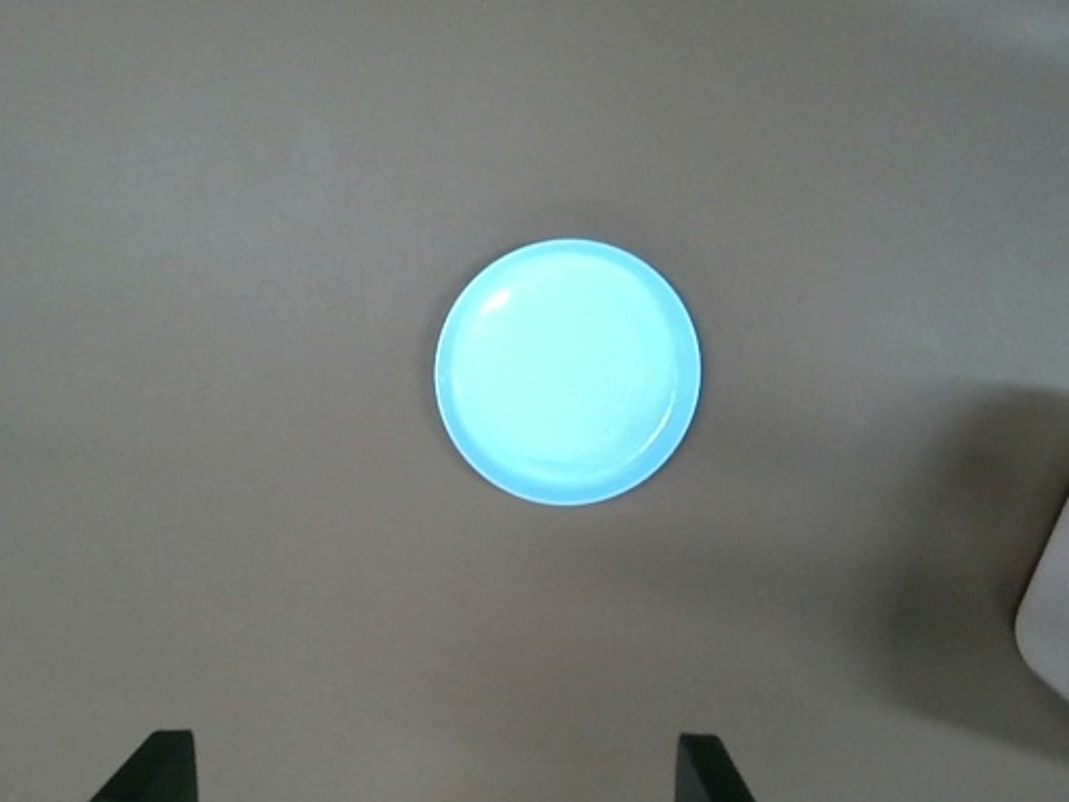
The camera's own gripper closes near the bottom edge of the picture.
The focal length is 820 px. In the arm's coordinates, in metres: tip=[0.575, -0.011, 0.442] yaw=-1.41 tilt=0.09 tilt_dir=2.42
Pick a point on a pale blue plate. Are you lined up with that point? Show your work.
Pale blue plate: at (567, 377)
Going straight down, the gripper lands at: (512, 471)
Offset right in the image ~ 0.039 m
Offset up in the image ~ 0.068 m
Image right, in the arm's axes = (cos(yaw), sin(yaw)) = (cos(-1.41), sin(-1.41)) = (0.160, -0.987)
Image up, in the arm's axes = (-sin(yaw), cos(yaw)) = (0.987, 0.160)
Move = offset right * image right + offset up * image up = 0.039 * (0.160, -0.987) + 0.068 * (0.987, 0.160) = (0.073, -0.028) m
Goal = tip + move = (0.575, -0.011) + (0.073, -0.028) = (0.648, -0.039) m
Distance to move = sqrt(0.073**2 + (-0.028)**2) = 0.078 m
Lined up (within 0.02 m)? 0.078 >= 0.02, so no
